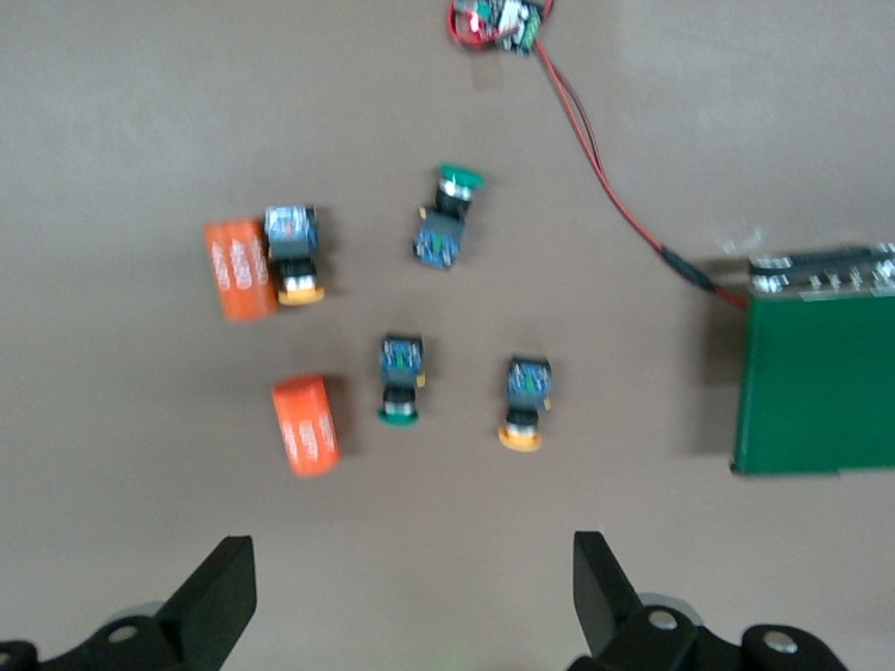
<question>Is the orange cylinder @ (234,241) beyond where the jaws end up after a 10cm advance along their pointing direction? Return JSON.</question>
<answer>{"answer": true}</answer>
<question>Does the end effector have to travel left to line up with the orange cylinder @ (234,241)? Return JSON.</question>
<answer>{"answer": true}</answer>
